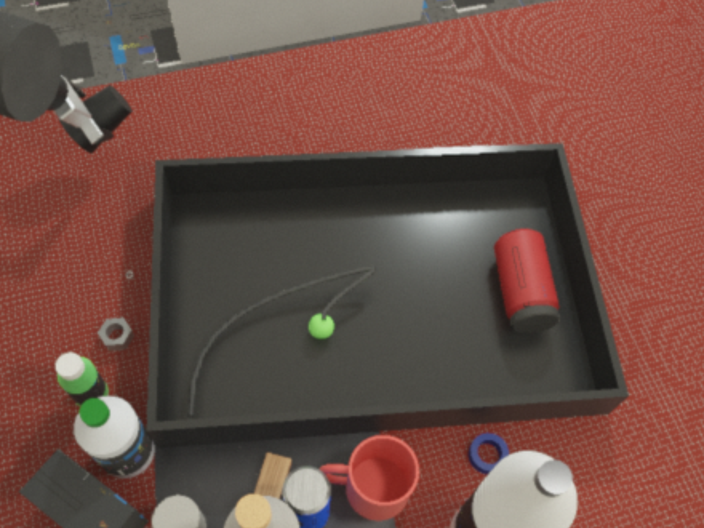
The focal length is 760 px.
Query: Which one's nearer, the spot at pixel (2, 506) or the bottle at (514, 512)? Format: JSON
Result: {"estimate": "bottle at (514, 512)"}
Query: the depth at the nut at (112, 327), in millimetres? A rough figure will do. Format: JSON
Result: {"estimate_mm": 1033}
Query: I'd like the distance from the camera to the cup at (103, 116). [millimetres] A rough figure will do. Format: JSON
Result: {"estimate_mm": 1074}
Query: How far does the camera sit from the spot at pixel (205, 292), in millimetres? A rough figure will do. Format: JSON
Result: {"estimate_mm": 1073}
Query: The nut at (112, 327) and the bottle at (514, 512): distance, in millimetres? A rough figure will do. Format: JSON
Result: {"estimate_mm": 603}
